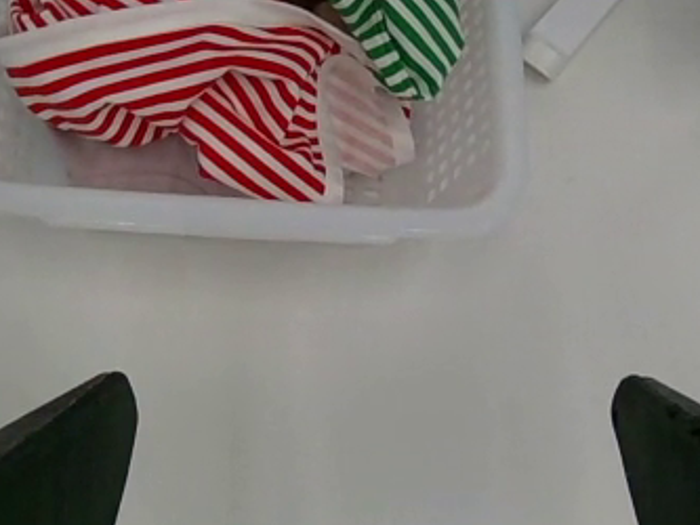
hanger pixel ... No hanger in view.
